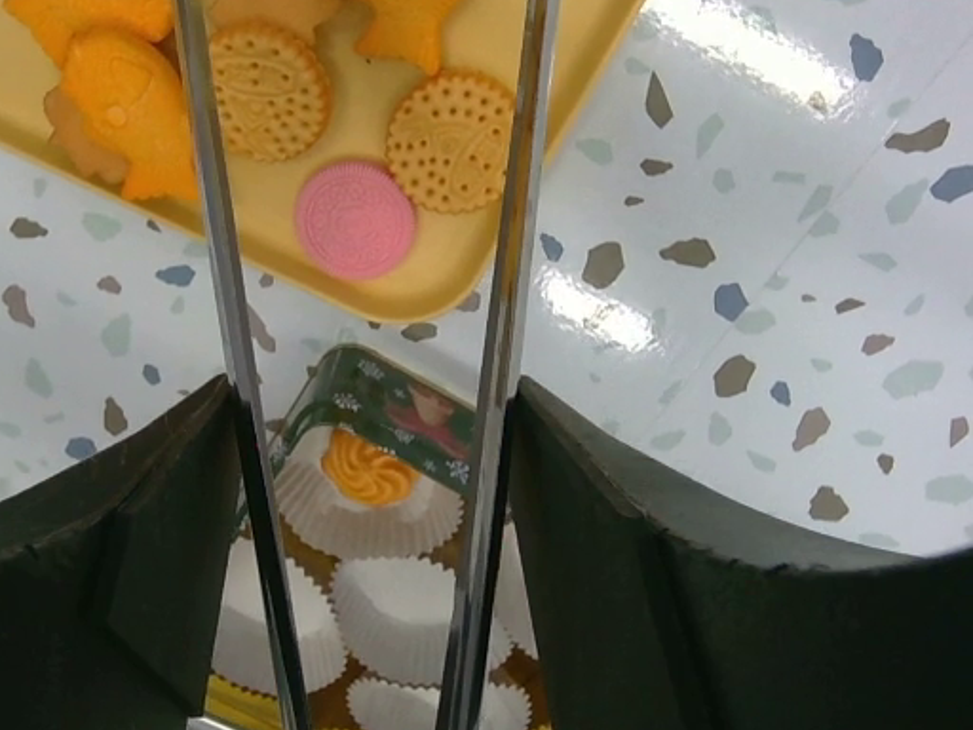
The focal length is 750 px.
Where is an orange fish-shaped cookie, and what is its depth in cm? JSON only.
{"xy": [122, 82], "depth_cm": 23.4}
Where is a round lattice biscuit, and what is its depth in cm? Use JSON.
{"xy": [447, 143], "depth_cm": 25.0}
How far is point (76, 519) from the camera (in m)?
0.08
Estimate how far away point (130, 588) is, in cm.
8.1
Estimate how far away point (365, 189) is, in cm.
26.4
